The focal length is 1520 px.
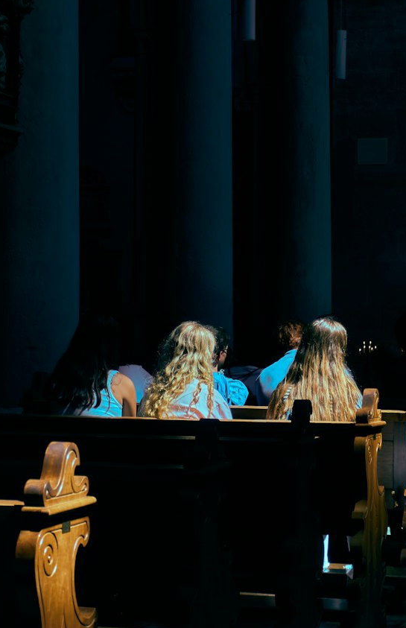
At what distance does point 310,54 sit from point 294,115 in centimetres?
57

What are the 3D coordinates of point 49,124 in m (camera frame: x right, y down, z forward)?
(-0.69, -0.85, 6.95)

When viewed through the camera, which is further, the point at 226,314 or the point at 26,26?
the point at 226,314

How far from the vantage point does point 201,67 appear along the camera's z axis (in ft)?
33.9

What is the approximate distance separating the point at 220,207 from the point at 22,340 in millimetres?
3707

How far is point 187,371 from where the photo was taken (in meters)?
6.30

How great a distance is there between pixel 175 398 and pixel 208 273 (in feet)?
13.2

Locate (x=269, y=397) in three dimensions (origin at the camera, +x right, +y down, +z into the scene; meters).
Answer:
(0.37, 0.47, 8.57)

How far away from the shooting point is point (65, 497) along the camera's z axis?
11.0 feet

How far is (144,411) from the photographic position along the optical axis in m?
6.47

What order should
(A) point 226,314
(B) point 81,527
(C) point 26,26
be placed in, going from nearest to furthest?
1. (B) point 81,527
2. (C) point 26,26
3. (A) point 226,314

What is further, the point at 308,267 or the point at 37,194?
the point at 308,267

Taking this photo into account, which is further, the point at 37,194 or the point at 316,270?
the point at 316,270

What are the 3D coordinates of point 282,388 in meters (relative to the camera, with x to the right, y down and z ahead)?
(0.35, 0.33, 6.69)

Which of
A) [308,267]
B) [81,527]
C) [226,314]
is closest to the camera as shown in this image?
[81,527]

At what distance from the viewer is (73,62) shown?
7128 mm

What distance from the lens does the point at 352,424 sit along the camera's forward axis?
607cm

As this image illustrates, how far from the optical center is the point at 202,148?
33.9ft

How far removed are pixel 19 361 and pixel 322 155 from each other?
7.10 metres

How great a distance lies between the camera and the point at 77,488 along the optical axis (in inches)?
135

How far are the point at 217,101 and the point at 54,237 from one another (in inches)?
145

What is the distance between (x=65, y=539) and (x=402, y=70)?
1288 centimetres

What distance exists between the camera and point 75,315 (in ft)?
23.5
